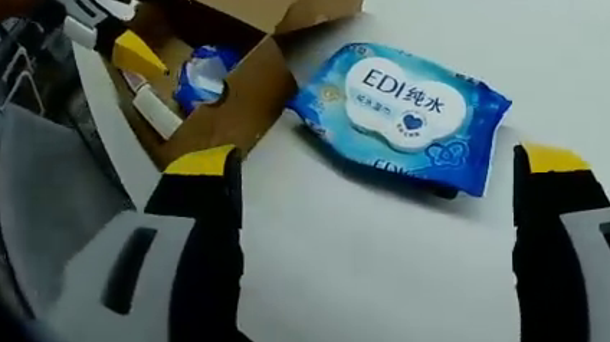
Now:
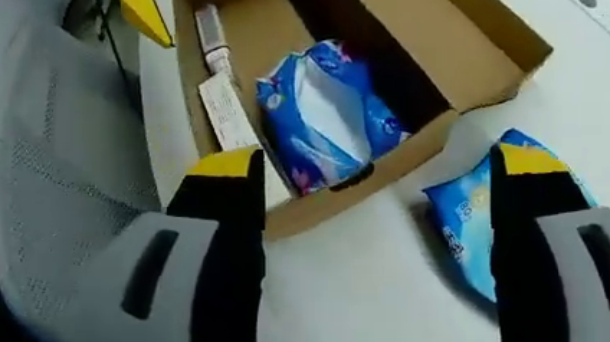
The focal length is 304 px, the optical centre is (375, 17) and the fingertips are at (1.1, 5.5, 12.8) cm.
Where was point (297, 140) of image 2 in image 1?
[194, 102]
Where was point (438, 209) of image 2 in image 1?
[299, 112]
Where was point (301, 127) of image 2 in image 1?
[195, 94]
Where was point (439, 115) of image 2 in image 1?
[260, 41]
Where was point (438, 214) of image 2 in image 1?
[302, 116]
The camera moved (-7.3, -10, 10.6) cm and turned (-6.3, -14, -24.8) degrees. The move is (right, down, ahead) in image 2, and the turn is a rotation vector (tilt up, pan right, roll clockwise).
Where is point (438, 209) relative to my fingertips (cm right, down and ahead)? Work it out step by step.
In image 1: (299, 112)
Lens distortion: too large to triangulate
Depth by eye ≈ 17.7 cm
Right of the camera ≈ 4.3 cm
Down from the camera ≈ 13.3 cm
From the fingertips = (right, down, depth) - fingertips = (4.3, 13.3, 17.7) - (1.1, 5.5, 12.8) = (3.2, 7.8, 4.9) cm
Is that point where the fingertips would close? no
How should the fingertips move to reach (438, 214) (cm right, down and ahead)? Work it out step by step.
In image 1: (302, 116)
Lens distortion: too large to triangulate
Depth by eye ≈ 17.4 cm
Right of the camera ≈ 4.3 cm
Down from the camera ≈ 13.6 cm
From the fingertips = (right, down, depth) - fingertips = (4.3, 13.6, 17.4) - (1.1, 5.5, 12.8) = (3.2, 8.1, 4.6) cm
Is that point where the fingertips would close? no
